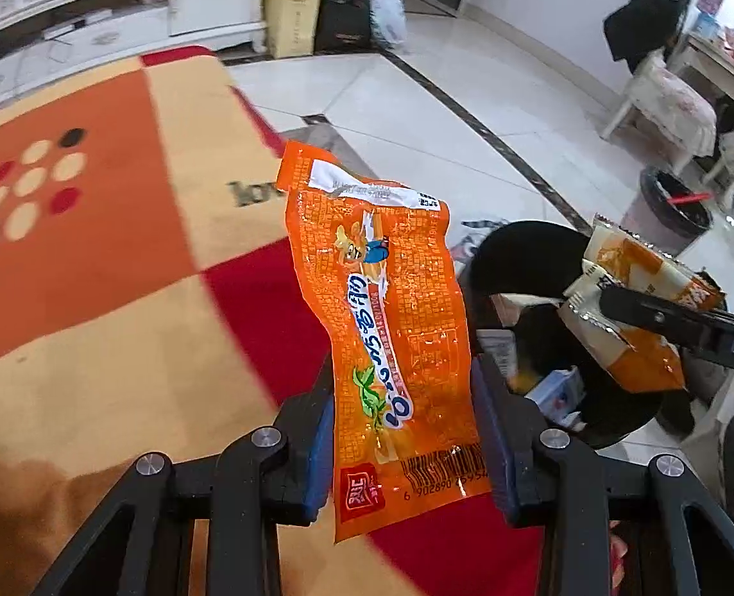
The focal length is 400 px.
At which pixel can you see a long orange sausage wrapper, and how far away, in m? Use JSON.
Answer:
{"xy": [376, 314], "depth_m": 0.117}

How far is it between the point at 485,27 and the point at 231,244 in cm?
327.7

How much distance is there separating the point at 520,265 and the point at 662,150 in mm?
2403

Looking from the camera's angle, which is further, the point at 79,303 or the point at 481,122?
the point at 481,122

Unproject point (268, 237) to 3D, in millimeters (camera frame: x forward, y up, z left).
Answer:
(244, 38, 63)

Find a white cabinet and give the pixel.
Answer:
(94, 12)

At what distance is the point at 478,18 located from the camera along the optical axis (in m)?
2.55

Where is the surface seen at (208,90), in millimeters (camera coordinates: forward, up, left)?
(344, 208, 169)

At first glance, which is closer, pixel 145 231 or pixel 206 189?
pixel 145 231

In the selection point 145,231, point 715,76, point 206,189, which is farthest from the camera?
point 715,76

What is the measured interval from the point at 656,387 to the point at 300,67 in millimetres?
1726

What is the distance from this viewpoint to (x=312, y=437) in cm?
8.4

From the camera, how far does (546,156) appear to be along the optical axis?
4.539ft

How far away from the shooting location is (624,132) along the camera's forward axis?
181.9cm

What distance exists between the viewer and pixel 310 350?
0.21 meters

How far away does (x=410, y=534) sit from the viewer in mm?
157

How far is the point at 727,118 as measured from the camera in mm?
1760

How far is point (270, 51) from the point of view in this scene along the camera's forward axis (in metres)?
1.50

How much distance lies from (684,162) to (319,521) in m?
2.09
